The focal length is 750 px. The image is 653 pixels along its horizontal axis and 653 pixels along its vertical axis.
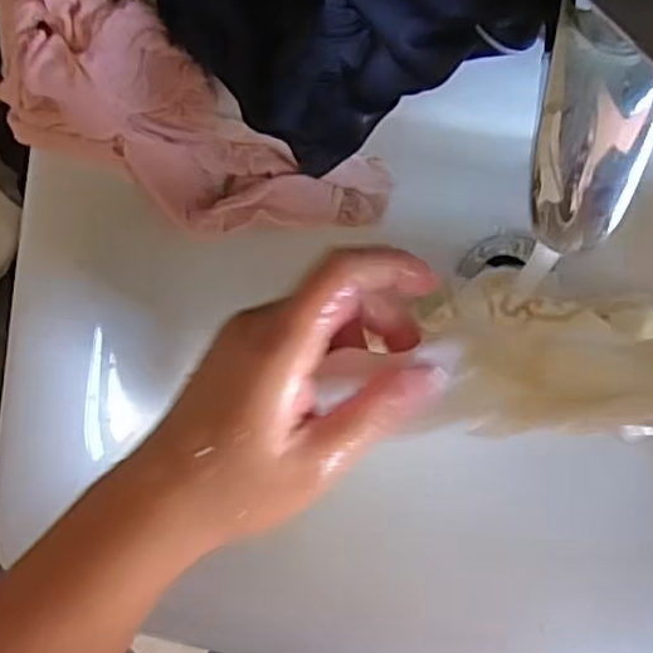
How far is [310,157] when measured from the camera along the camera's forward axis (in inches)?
13.86

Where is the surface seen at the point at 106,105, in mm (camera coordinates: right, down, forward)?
(-109, -108, 376)

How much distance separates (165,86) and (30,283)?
0.439 feet

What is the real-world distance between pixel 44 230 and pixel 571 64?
0.28 metres

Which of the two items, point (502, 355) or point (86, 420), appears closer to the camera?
point (502, 355)

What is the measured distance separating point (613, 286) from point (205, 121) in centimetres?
26.5

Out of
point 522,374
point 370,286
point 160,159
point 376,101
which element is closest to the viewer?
point 370,286

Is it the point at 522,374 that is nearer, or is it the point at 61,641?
the point at 61,641

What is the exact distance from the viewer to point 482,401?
28.2 centimetres

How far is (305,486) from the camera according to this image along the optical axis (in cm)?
24.7

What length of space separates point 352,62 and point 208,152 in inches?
5.50

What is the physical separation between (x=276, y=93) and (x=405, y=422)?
0.503 feet

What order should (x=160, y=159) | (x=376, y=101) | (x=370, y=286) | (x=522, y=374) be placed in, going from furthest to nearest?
(x=160, y=159)
(x=376, y=101)
(x=522, y=374)
(x=370, y=286)

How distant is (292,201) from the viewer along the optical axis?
1.544ft

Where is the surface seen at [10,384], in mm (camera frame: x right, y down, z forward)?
(-180, 33, 420)

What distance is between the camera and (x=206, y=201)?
0.44 meters

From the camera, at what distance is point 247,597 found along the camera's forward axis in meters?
0.43

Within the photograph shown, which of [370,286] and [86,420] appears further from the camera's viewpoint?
[86,420]

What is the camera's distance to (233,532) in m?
0.25

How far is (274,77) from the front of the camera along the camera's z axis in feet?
1.07

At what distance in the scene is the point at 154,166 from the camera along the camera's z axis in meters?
0.41

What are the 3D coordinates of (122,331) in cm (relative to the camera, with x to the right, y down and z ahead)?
(-12.6, 0.4, 45.9)

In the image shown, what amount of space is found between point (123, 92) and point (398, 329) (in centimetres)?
19.3
